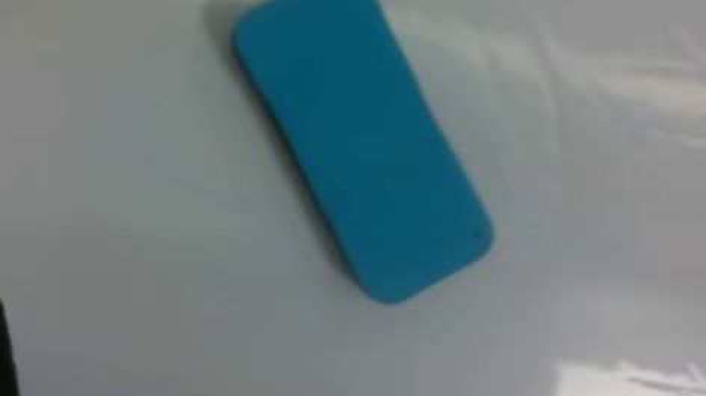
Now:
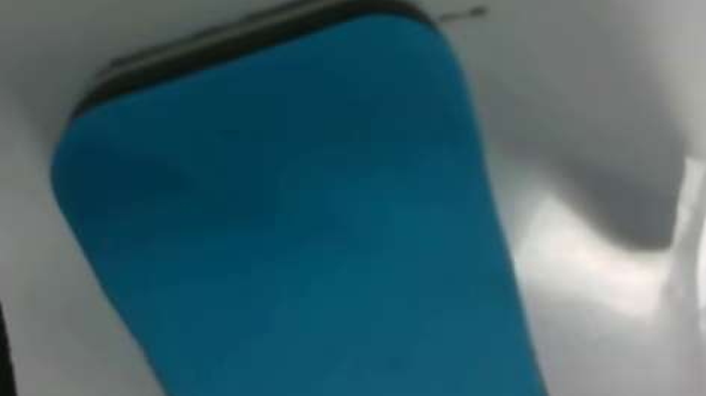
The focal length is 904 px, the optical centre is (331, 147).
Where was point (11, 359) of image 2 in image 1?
on the gripper
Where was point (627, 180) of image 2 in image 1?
[422, 70]
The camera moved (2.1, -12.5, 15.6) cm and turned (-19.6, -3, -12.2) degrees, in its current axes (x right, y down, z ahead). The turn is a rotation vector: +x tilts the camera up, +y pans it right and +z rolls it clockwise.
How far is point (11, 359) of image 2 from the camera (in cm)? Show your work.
Same point in image 1: it moves with the camera, so can't triangulate
Estimated depth ~ 10.1 cm
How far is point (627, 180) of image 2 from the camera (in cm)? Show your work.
Same point in image 1: (422, 70)
Lens distortion: small
With the camera's turn undone = (422, 70) rotated by (19.6, 3, 12.2) degrees = (532, -234)
Shift in y = -234 - 180 = -414 px
Pixels from centre = -234 - 147 = -381 px
Depth = (focal length * move down - pixels from centre * move ahead) / shift = (904 * (-12.5) - (-381) * 15.6) / (-414) = (-11300 - (-5943.6)) / (-414) = -5356.4 / (-414) = 12.9 cm
